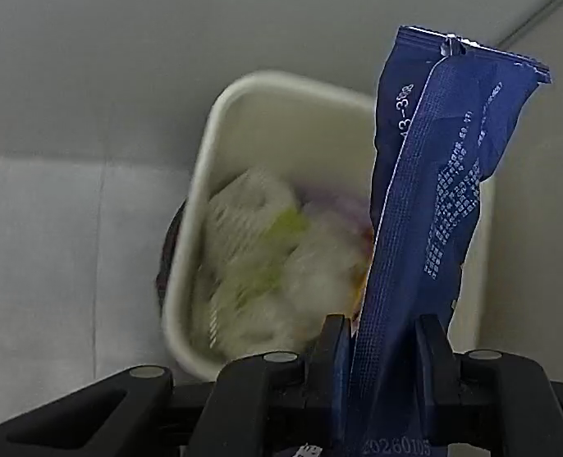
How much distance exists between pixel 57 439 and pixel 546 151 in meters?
0.386

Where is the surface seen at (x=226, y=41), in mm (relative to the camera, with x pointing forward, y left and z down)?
(455, 45, -143)

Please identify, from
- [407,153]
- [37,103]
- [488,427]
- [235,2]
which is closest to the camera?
[488,427]

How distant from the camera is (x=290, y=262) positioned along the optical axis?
49.2 cm

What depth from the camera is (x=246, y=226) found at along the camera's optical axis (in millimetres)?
500

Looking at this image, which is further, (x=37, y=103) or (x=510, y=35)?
(x=37, y=103)

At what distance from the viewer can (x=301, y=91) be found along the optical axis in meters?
0.406

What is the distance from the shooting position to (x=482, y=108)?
16.5cm

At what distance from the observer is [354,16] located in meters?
0.413

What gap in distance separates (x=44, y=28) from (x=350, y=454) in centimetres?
41.6

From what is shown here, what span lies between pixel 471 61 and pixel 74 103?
1.635 feet

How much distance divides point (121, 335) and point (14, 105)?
0.330 m

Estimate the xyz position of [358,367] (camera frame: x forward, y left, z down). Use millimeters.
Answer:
(136, -17, 32)

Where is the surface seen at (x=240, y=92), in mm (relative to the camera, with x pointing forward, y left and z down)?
(396, 29, -89)

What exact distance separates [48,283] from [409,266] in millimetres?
709

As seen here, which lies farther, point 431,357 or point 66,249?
point 66,249

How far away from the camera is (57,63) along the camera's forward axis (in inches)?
19.45

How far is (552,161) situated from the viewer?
0.384 metres

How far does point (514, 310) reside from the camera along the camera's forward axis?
1.390 ft

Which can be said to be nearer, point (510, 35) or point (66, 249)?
point (510, 35)

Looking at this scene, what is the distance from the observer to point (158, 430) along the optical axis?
8.9cm

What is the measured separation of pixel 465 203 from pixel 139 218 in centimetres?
68.8

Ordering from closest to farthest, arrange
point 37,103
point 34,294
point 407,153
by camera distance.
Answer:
point 407,153 < point 37,103 < point 34,294
